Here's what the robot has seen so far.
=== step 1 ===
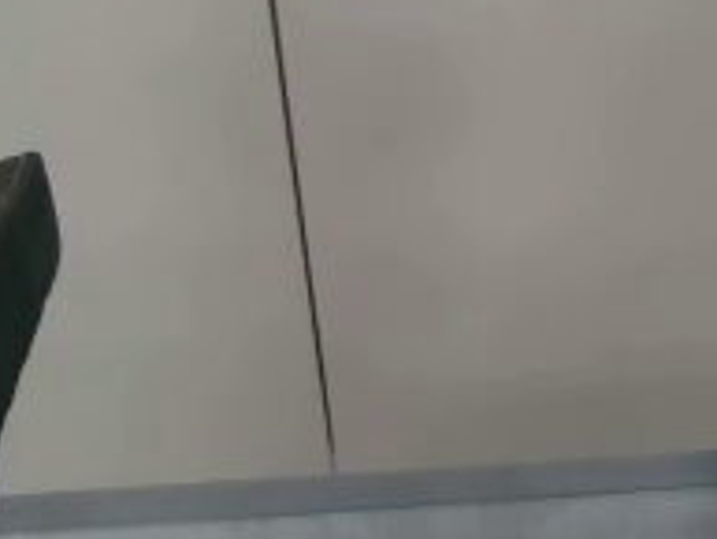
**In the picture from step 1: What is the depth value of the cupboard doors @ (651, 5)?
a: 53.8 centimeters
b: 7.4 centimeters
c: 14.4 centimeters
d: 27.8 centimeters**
a: 53.8 centimeters

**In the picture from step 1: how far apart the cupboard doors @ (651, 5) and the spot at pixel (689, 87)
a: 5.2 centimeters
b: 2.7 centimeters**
a: 5.2 centimeters

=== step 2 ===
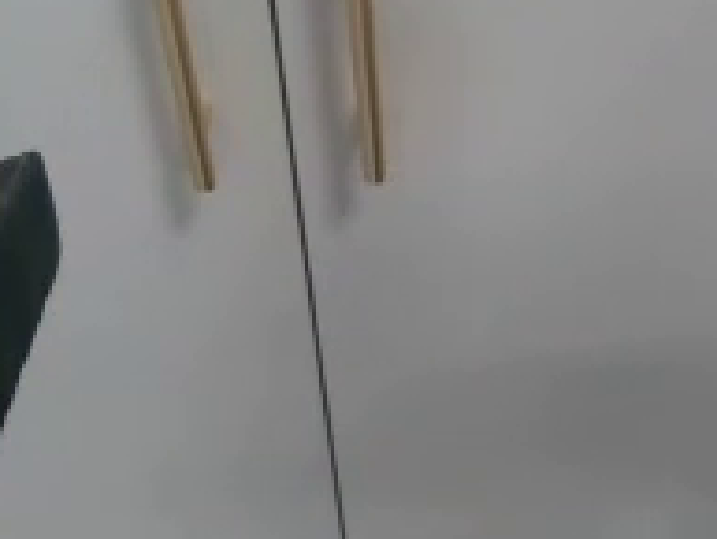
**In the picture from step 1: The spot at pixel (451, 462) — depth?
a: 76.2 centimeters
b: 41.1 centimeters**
a: 76.2 centimeters

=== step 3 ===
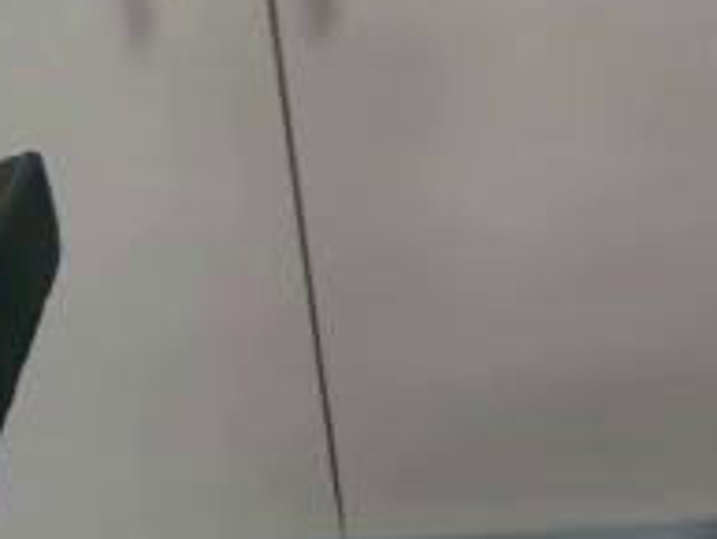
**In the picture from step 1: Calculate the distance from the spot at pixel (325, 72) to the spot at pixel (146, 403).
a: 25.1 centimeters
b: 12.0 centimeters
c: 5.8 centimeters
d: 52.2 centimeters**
a: 25.1 centimeters

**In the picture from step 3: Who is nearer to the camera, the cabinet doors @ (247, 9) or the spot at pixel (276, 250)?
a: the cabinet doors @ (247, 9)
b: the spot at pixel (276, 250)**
a: the cabinet doors @ (247, 9)

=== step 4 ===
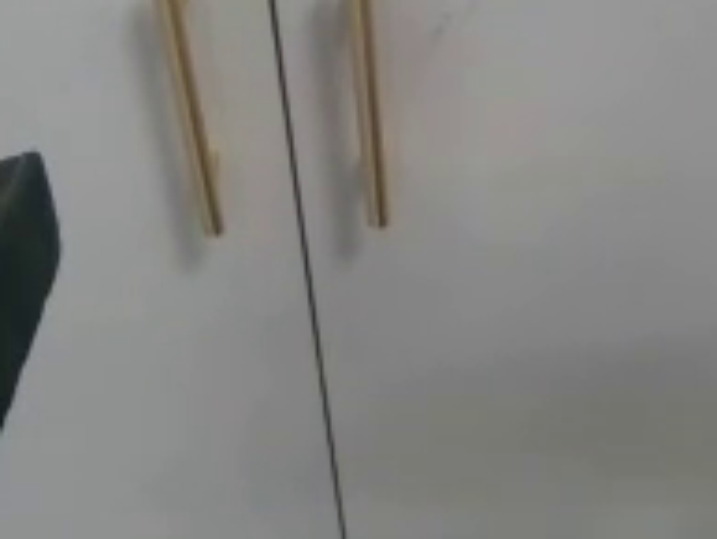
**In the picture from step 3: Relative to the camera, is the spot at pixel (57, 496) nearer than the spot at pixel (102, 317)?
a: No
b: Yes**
a: No

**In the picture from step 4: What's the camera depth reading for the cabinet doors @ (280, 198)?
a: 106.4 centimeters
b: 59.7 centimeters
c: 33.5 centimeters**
b: 59.7 centimeters

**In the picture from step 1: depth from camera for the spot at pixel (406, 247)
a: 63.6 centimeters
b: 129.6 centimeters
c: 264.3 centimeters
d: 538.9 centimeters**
a: 63.6 centimeters

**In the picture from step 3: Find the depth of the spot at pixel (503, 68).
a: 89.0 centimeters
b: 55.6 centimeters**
b: 55.6 centimeters

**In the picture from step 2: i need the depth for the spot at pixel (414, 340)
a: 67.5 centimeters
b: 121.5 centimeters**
a: 67.5 centimeters

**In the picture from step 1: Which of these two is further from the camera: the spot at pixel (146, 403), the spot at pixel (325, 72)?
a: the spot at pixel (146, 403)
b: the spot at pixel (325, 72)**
a: the spot at pixel (146, 403)

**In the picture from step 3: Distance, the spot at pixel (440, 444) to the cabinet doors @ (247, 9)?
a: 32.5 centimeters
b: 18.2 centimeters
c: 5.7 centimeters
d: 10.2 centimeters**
a: 32.5 centimeters

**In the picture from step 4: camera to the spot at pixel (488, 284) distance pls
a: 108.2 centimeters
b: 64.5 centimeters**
b: 64.5 centimeters

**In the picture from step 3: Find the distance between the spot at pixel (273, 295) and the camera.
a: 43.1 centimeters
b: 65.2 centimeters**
b: 65.2 centimeters

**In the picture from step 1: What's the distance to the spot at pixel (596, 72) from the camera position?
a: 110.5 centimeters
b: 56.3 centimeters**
b: 56.3 centimeters

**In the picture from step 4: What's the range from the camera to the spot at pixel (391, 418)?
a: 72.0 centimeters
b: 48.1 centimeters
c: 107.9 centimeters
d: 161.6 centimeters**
a: 72.0 centimeters

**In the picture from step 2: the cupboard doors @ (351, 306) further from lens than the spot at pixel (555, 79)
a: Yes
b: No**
a: Yes

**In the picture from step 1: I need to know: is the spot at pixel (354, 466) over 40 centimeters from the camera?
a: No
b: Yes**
b: Yes

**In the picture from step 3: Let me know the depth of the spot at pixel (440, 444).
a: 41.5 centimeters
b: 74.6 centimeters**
b: 74.6 centimeters

